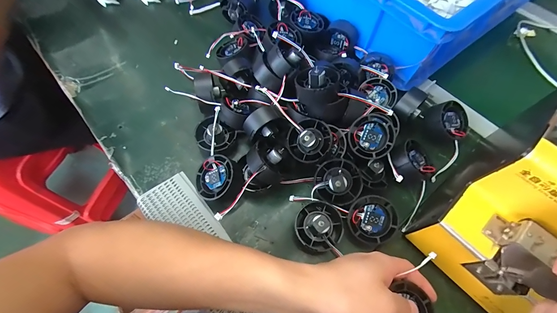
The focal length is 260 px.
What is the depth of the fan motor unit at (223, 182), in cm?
31.0
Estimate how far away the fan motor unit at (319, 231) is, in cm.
29.4
